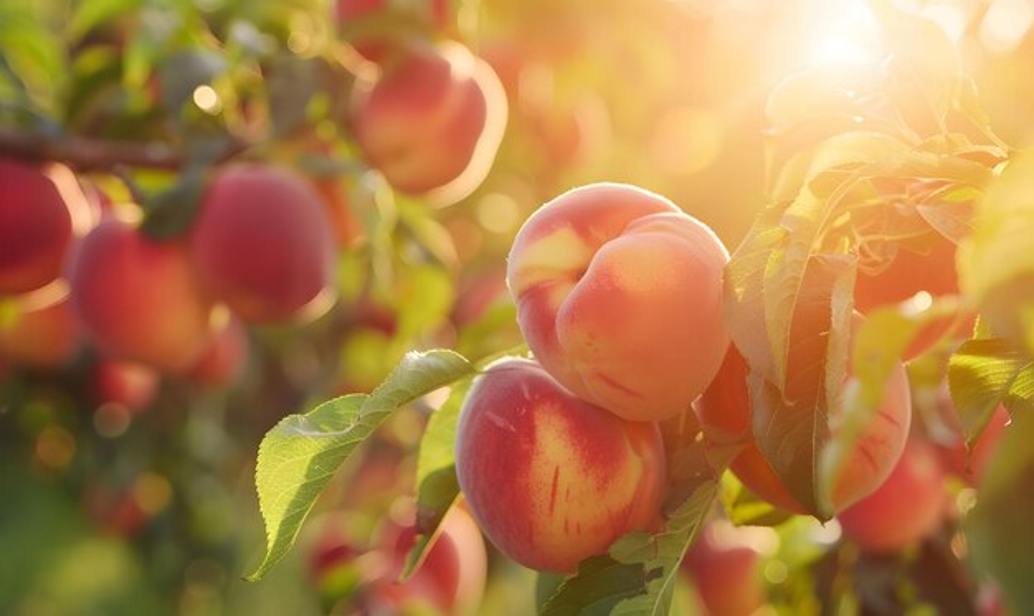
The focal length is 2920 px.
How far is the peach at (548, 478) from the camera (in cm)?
111.5
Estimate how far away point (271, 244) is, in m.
1.403
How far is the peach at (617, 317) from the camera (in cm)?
104.8
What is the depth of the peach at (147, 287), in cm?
144.0
